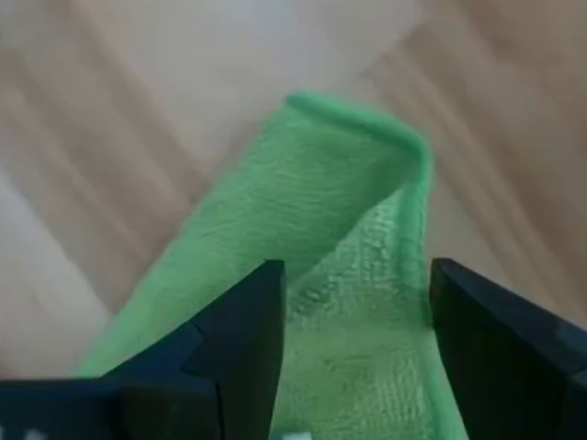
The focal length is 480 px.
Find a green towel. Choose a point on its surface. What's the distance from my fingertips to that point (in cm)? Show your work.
Where the fingertips would meet: at (360, 279), depth ≈ 10.9 cm
Green towel: at (314, 205), depth ≈ 12.9 cm
Forward = object depth − fingertip depth = 12.9 − 10.9 = 2.0 cm
Right of the fingertips ≈ -1.0 cm
Down from the fingertips ≈ -1.7 cm
Total distance = √(forward² + right² + down²) = √(2.0² + (-1.0)² + (-1.7)²) = 2.8 cm
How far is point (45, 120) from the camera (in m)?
0.144
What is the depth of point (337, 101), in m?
0.126
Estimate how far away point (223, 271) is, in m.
0.135
